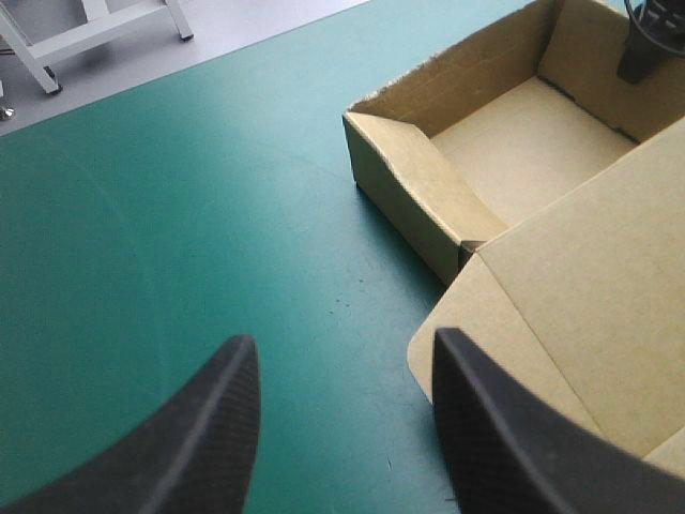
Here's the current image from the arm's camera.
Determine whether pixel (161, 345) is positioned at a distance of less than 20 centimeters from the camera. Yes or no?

No.

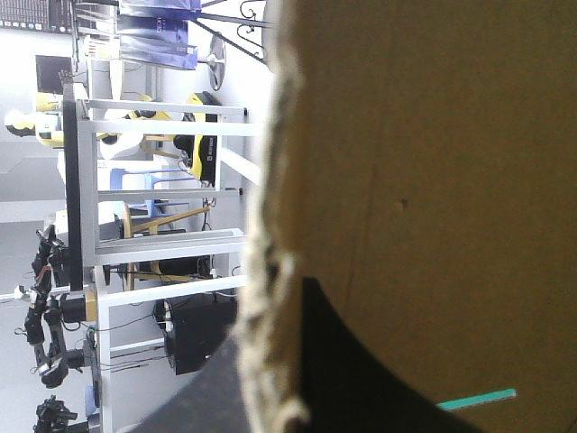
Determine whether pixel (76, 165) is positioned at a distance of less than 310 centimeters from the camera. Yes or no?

Yes.

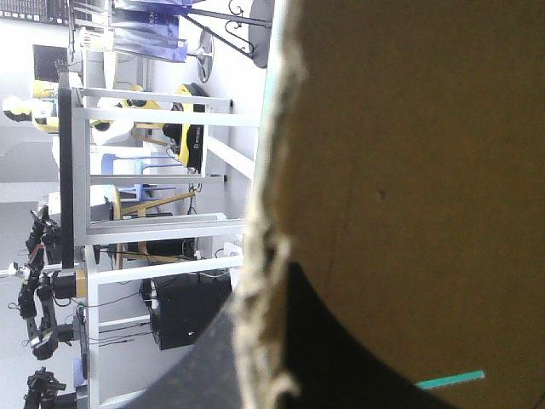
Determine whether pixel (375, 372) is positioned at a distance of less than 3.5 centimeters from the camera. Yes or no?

No.

